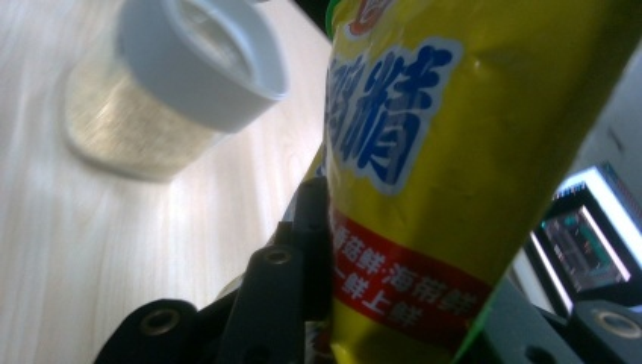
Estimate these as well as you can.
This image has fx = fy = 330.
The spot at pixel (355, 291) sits 6.3 centimetres from the camera.
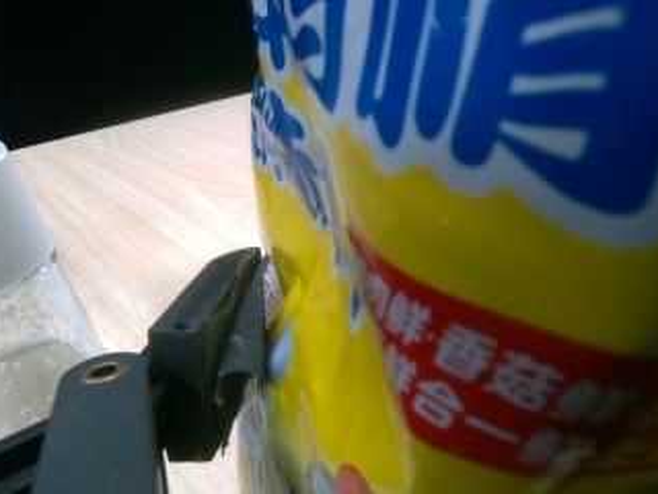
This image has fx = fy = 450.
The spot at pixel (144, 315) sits 24.0 centimetres from the camera.
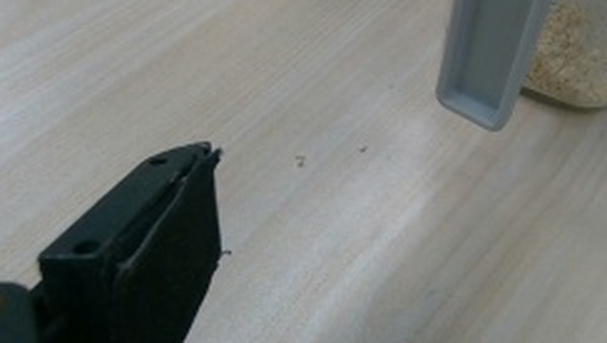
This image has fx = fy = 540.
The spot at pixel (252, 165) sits 17.4 centimetres from the camera.
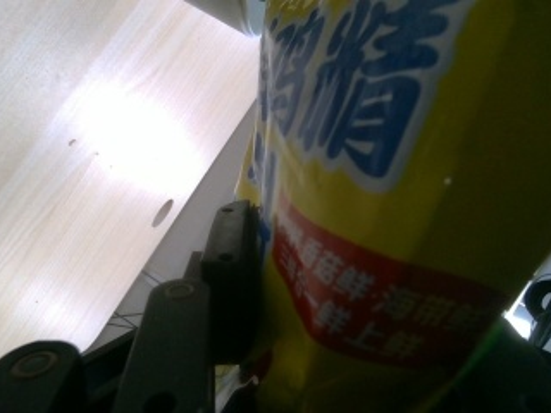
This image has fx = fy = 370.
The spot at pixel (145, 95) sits 30.6 centimetres from the camera.
